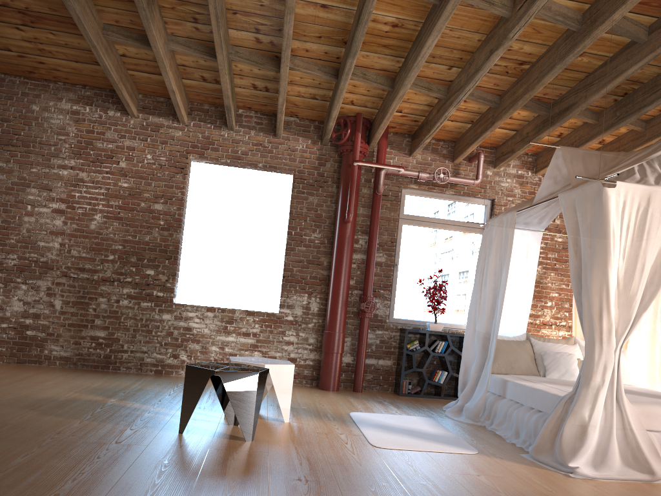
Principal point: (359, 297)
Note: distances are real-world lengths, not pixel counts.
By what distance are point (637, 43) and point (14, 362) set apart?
23.7ft

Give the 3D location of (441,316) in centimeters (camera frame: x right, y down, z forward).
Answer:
(111, 26, 761)

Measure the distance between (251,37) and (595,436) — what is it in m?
4.57

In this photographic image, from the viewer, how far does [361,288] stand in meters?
7.35

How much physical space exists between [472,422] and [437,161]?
3.62 metres

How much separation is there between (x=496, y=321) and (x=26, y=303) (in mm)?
5371

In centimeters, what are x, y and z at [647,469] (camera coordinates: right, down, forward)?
(201, 119, 394)

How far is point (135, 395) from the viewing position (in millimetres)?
5357

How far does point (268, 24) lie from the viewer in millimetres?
5120

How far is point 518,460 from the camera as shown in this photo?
421cm

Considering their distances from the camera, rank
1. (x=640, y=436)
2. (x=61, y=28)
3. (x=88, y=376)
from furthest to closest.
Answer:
(x=88, y=376), (x=61, y=28), (x=640, y=436)

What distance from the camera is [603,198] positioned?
4072 millimetres

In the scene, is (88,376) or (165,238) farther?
(165,238)

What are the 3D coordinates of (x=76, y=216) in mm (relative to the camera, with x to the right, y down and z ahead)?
(-3376, -962, 6799)

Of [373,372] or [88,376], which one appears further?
[373,372]

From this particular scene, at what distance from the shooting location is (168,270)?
6.96 metres

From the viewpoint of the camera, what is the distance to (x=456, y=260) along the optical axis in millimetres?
7659

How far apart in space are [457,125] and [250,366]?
4282mm

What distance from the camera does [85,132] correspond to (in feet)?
22.4

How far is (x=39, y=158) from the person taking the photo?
265 inches

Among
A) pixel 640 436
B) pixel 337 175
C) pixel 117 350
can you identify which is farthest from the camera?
pixel 337 175

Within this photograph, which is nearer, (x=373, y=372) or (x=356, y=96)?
(x=356, y=96)

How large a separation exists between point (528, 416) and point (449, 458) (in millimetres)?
1042
